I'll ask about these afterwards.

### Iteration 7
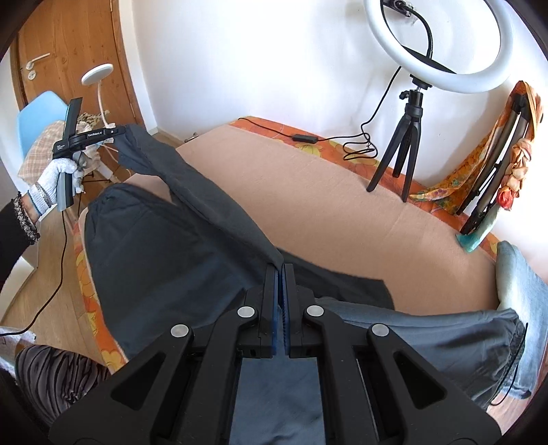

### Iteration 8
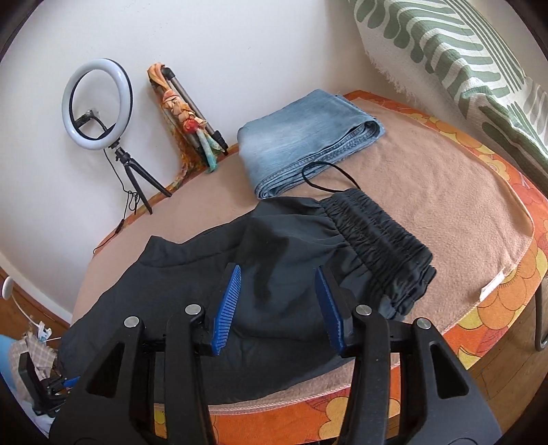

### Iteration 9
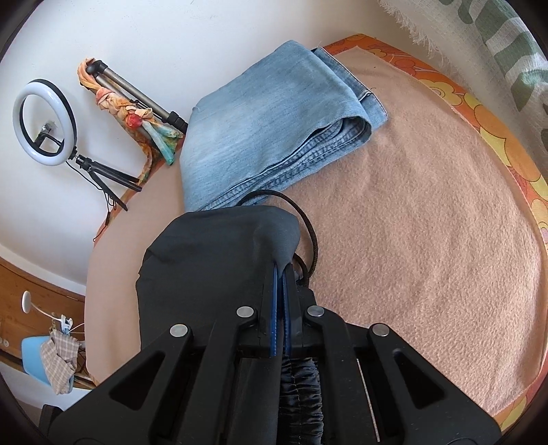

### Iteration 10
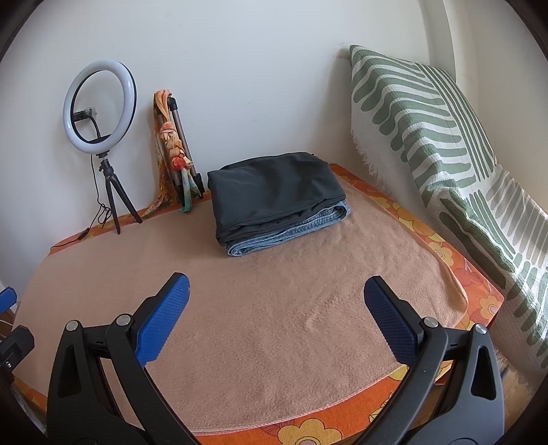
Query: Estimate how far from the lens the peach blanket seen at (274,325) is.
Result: Close to 9.8 inches.
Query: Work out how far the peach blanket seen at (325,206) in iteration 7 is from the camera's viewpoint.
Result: 14.0 inches.
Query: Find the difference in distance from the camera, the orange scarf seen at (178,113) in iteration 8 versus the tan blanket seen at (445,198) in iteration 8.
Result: Around 8.2 inches, I think.
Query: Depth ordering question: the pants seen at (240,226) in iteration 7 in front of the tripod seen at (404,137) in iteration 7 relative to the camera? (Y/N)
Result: Y
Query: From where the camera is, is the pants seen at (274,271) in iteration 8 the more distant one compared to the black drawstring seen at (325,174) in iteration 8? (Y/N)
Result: N
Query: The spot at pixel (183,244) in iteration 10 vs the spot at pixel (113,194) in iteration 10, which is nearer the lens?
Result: The spot at pixel (183,244) in iteration 10 is nearer the lens.
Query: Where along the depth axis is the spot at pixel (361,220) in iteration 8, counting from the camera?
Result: Roughly 7.3 inches from the viewpoint.
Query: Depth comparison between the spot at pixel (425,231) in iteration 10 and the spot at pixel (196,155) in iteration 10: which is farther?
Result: the spot at pixel (196,155) in iteration 10
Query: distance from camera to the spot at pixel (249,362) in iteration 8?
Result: Depth: 6.2 inches.
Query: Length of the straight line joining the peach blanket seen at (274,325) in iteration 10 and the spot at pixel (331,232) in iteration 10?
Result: They're about 8.3 inches apart.
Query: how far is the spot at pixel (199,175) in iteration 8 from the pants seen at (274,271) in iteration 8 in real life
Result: Looks like 16.4 inches.
